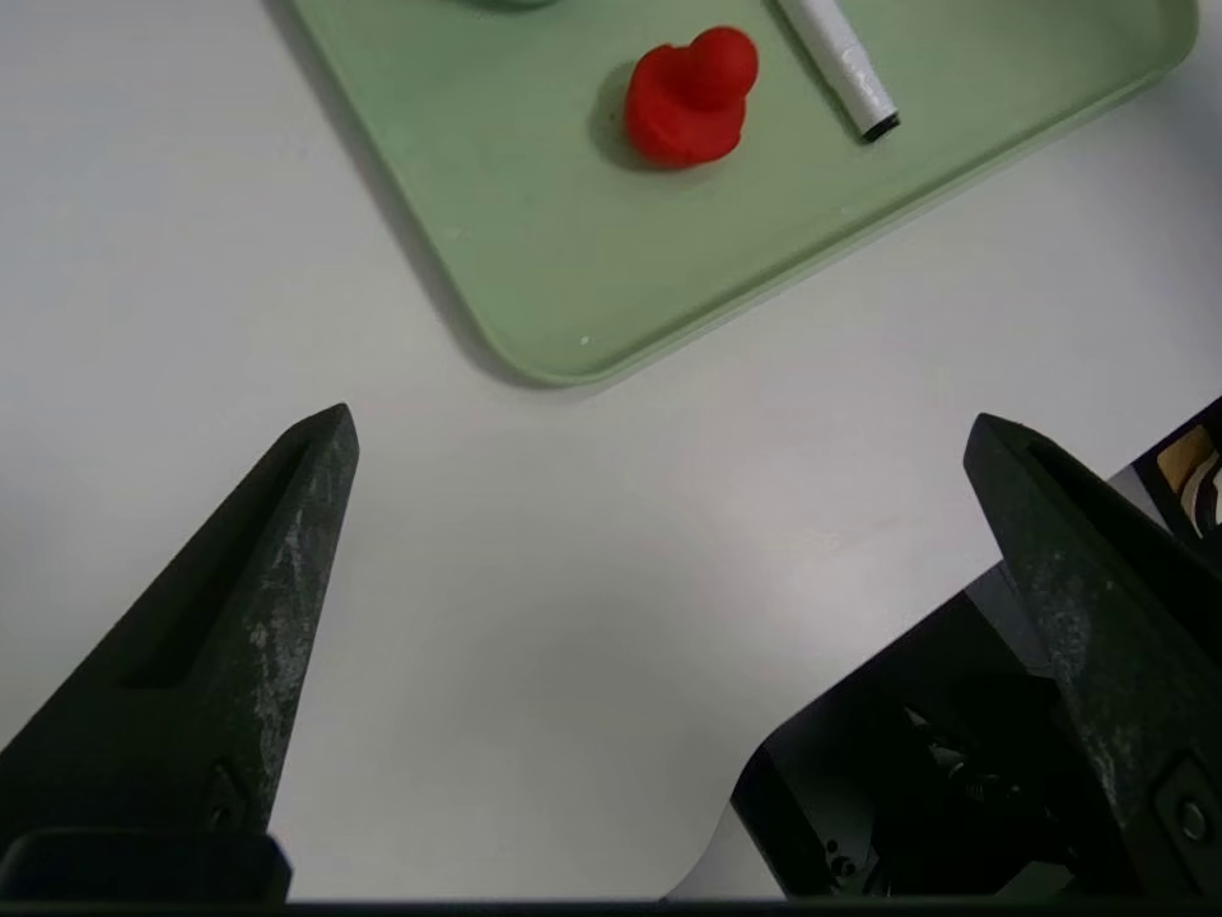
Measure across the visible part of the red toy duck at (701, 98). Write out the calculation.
True size ≈ 4.3 cm
Edges: (631, 80), (744, 109)
Size in the image = √((744 - 631)² + (109 - 80)²) = 117 px
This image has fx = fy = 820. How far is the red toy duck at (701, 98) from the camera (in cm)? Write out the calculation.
Distance = focal length · true size / size in the image = 820 · 4.3 / 117 = 30.1 cm
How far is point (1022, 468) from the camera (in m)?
0.105
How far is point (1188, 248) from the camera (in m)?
0.375
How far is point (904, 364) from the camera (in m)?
0.330
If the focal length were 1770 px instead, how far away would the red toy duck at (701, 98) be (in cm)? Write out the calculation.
Distance = focal length · true size / size in the image = 1770 · 4.3 / 117 = 65.1 cm
